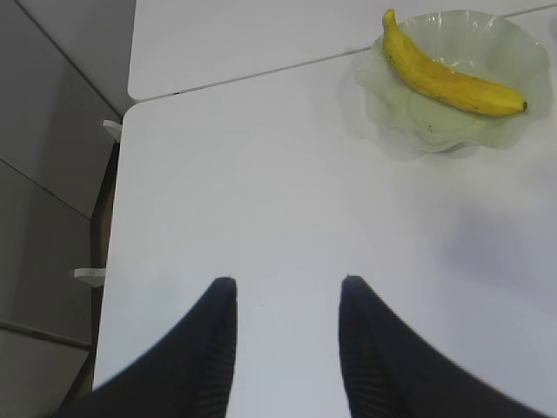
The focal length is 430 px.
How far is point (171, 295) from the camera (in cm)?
51.5
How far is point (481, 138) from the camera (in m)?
0.515
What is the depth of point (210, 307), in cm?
9.8
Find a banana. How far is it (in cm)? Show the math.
Pixel: (468, 93)
Opposite edges: (384, 36), (503, 115)
Apparent span = √((503 - 384)² + (115 - 36)²) = 143 px
Actual span ≈ 17.3 cm
Distance from the camera = focal length × actual span / apparent span = 430 × 17.3 / 143 = 52.0 cm
